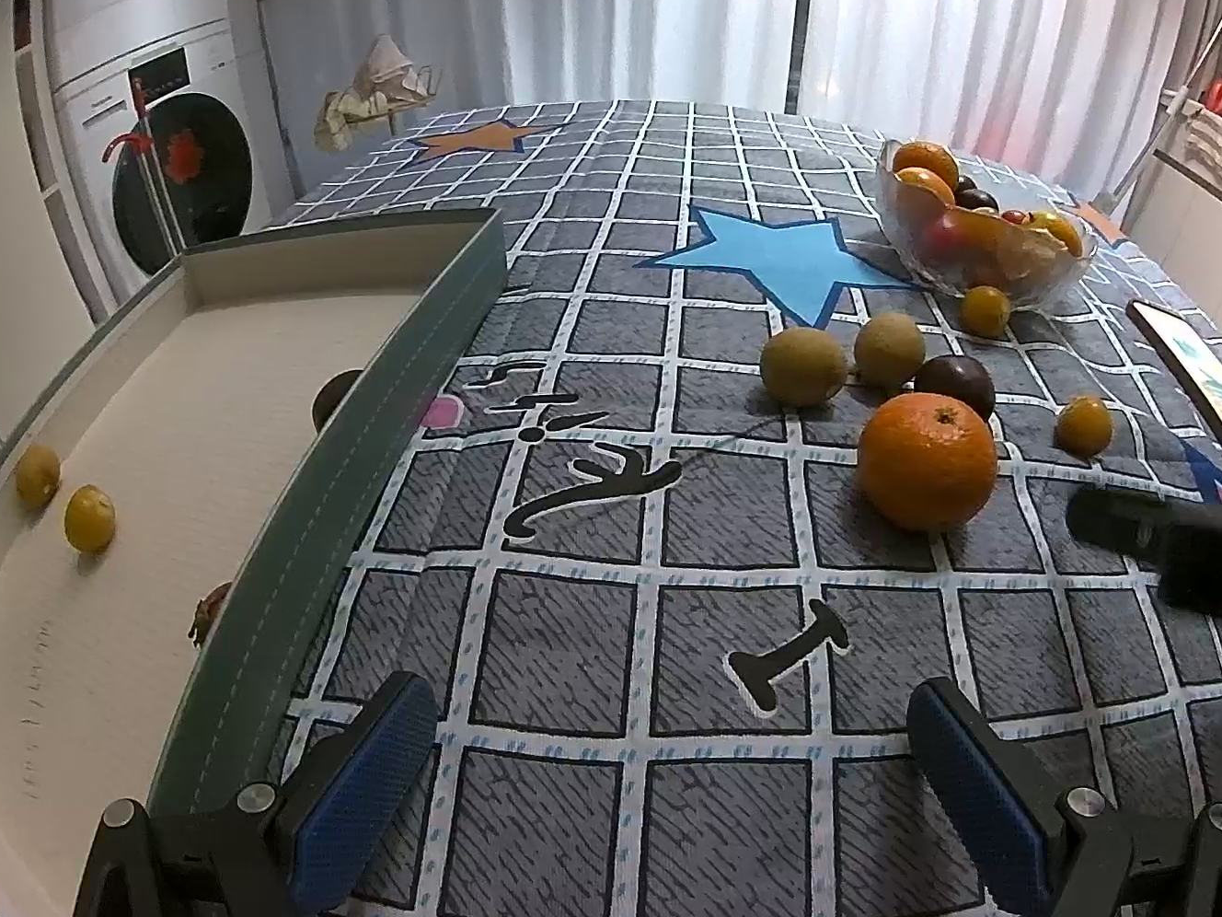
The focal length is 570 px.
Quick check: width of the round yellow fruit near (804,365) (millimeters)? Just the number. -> 27
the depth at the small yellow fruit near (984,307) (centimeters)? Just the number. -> 20.8
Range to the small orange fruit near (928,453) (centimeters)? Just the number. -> 12.7
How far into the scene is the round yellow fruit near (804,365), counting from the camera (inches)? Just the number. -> 6.4
